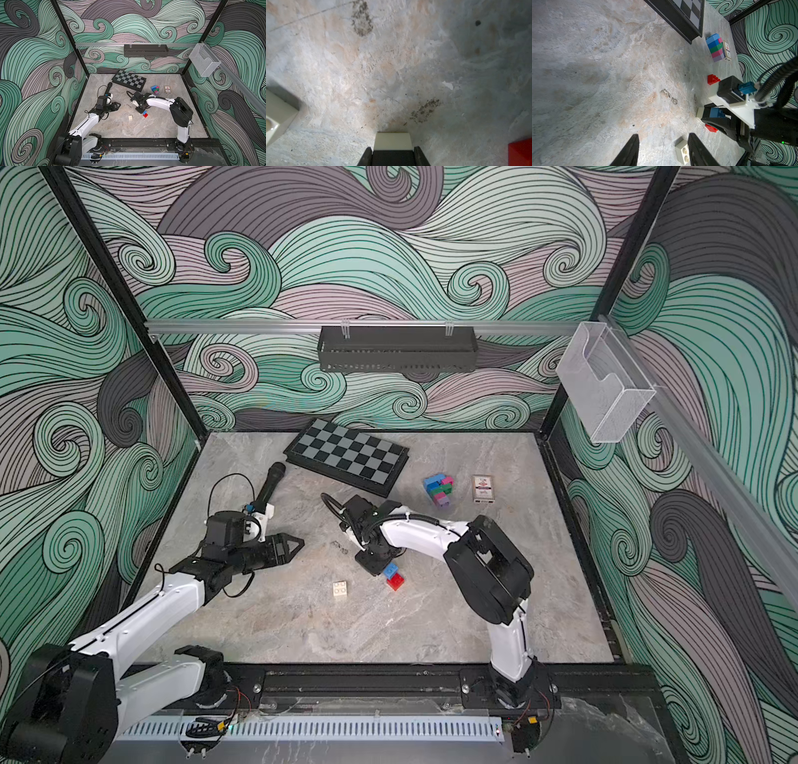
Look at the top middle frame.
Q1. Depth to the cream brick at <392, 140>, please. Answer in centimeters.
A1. I'd say 9.8 cm.

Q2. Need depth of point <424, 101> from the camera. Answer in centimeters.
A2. It's roughly 10.4 cm from the lens.

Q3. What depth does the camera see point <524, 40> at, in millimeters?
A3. Estimated at 99 mm.

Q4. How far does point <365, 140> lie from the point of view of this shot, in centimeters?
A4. Close to 10.9 cm.

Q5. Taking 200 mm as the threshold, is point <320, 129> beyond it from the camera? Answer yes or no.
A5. No.

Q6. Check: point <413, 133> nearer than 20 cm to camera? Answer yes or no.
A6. Yes.

